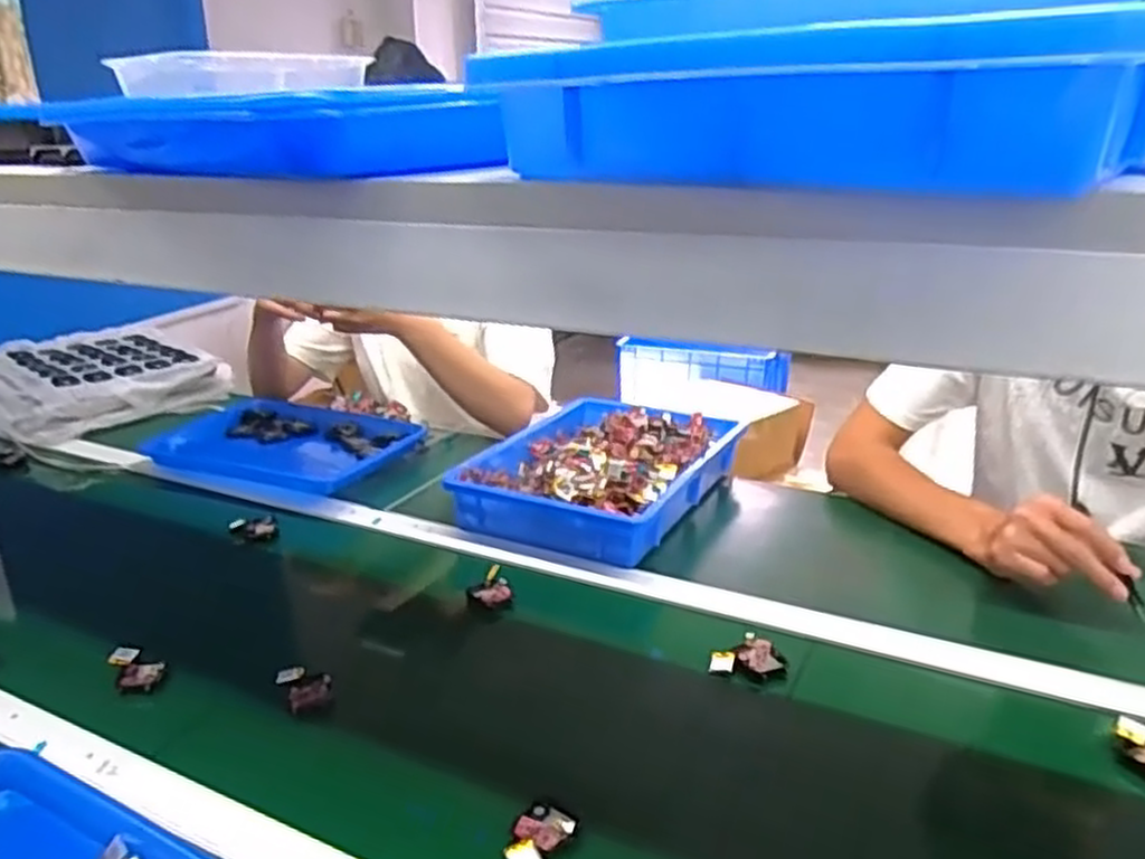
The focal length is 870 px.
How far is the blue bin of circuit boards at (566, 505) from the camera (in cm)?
103.5
